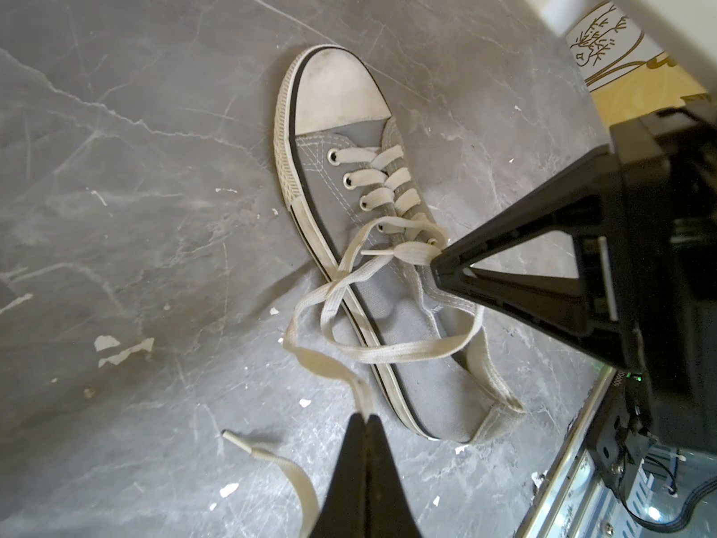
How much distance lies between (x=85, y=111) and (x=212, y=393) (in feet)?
0.51

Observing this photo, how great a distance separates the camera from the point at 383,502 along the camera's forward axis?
0.06 m

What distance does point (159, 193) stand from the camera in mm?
168

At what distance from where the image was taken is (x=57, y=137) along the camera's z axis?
15.2 centimetres

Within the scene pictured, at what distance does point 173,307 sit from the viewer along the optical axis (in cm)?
16.4

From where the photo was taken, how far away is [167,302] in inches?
6.43

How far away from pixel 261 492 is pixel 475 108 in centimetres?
34.7

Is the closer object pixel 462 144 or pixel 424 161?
pixel 424 161

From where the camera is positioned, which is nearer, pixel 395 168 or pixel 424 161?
pixel 395 168

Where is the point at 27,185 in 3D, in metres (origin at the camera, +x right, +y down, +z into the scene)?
(-0.159, -0.038, 0.144)

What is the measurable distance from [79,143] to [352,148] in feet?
0.47

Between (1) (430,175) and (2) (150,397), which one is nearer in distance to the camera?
(2) (150,397)

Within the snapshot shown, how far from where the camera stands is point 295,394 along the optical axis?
0.612ft

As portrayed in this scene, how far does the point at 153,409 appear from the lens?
0.15 m

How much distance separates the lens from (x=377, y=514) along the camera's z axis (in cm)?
6.1

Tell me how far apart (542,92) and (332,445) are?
428 millimetres

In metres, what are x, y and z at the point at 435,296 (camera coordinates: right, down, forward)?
(0.043, 0.014, 0.169)
